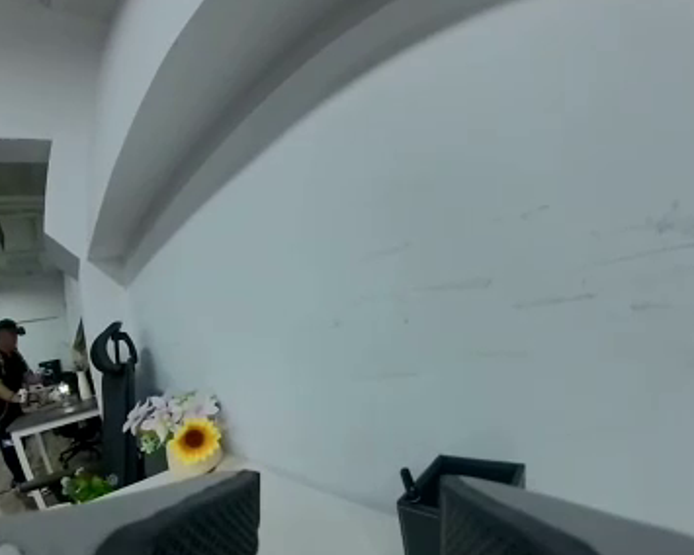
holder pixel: <429, 538>
